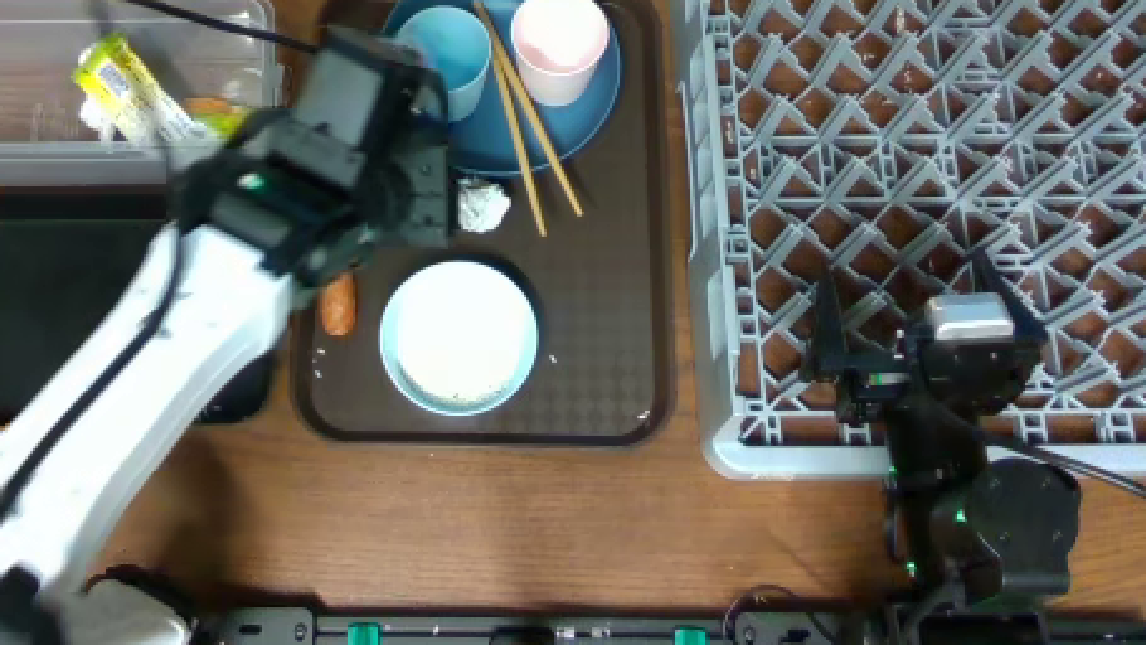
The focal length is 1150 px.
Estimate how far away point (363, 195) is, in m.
0.63
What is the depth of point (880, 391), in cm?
69.3
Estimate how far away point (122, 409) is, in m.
0.46
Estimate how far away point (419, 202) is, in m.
0.71
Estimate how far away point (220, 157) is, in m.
0.56
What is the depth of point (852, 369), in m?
0.70
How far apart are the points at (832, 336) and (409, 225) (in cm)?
27.1
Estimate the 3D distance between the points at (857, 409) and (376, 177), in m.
0.34
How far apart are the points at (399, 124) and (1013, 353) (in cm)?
41.0
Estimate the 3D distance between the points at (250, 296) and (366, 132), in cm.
12.8
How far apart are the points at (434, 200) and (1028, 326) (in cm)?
36.9
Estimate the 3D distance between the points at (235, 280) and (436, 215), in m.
0.21
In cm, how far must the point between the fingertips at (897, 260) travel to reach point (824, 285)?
5.8
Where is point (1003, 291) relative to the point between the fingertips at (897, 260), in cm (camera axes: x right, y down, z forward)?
5.0, 1.7, -4.1
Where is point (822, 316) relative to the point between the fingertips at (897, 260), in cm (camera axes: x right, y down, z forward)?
-6.1, 3.3, -3.3
